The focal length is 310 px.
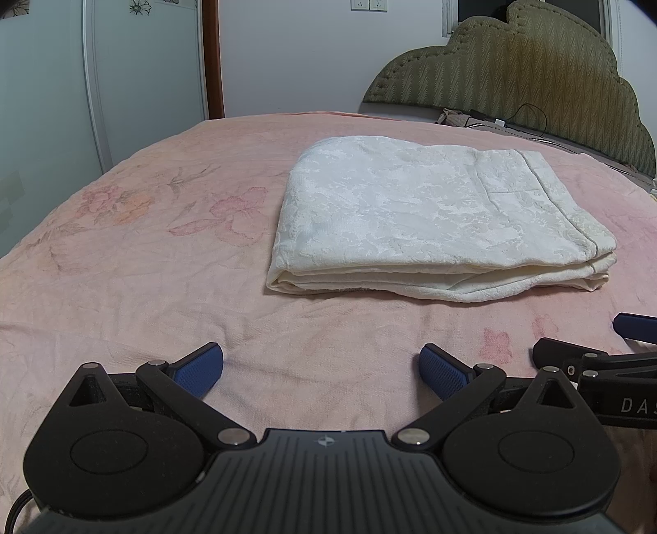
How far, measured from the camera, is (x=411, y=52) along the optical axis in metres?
1.102

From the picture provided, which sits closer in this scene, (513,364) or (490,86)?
(513,364)

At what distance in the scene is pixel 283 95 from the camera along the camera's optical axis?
1.379m

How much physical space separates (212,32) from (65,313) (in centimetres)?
168.7

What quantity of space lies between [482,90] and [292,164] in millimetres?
1339

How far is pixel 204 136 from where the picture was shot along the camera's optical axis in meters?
0.478

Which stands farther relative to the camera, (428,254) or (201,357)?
(428,254)

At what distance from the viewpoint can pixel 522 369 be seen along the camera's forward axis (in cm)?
12.8

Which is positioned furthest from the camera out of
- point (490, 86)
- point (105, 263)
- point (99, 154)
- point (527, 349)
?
point (490, 86)

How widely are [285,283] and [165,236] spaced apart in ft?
0.434

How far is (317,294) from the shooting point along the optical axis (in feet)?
0.595

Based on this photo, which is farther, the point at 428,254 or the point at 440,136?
the point at 440,136

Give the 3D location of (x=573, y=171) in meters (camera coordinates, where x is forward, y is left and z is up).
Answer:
(0.419, -0.492, 0.203)

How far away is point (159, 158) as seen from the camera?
0.397 m

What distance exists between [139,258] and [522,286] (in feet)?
0.920

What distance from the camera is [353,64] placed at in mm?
1217

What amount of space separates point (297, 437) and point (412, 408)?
0.079 meters

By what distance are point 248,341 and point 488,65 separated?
1.597 m

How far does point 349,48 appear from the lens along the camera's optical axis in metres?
1.170

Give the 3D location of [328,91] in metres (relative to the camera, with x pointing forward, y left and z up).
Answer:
(1.328, -0.033, 0.915)

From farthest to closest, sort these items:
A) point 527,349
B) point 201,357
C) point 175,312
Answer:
point 175,312 > point 527,349 > point 201,357

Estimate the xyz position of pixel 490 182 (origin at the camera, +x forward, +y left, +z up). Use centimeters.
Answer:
(25.3, -16.4, 9.0)

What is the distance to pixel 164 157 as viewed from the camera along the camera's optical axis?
15.70 inches
